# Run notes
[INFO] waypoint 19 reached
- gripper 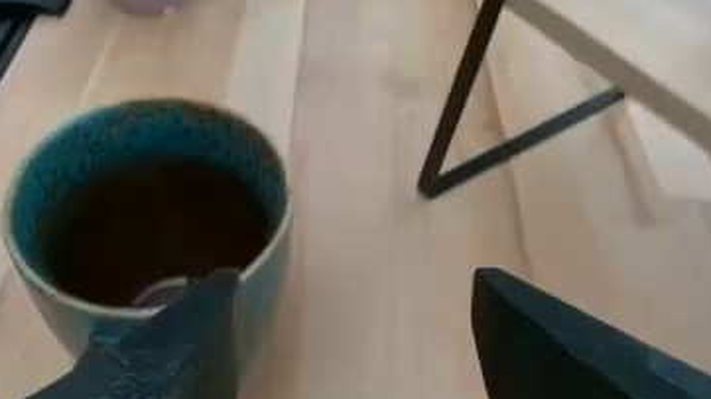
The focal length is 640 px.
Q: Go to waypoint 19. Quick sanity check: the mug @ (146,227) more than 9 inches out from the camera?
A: Yes
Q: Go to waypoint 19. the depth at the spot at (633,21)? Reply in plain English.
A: 10.3 inches or so.
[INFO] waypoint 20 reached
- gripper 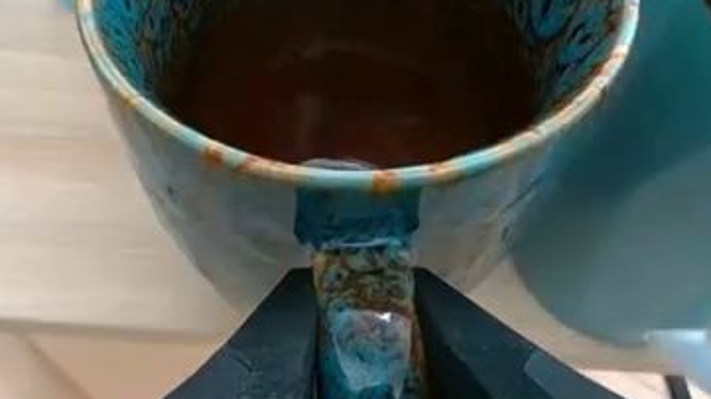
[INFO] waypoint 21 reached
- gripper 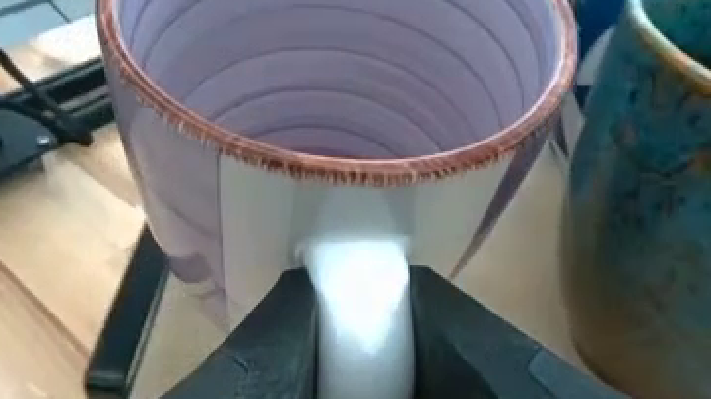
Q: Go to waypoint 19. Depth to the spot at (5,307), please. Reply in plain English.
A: 11.8 inches, roughly.
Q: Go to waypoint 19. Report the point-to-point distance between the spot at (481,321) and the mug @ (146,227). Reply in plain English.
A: The distance is about 8.4 inches.
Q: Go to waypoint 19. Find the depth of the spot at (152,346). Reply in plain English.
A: 2.9 inches, roughly.
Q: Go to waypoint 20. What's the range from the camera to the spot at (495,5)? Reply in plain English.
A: The depth is 5.9 inches.
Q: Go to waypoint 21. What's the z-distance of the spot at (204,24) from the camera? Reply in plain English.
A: Its depth is about 5.8 inches.
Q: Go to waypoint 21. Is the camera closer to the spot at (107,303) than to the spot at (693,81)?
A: No
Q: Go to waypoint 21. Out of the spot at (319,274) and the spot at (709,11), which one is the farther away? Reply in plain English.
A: My answer is the spot at (709,11).
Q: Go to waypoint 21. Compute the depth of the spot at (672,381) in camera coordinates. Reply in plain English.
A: Around 6.6 inches.
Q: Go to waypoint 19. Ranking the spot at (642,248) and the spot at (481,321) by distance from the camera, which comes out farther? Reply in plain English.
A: The spot at (642,248) is deeper.
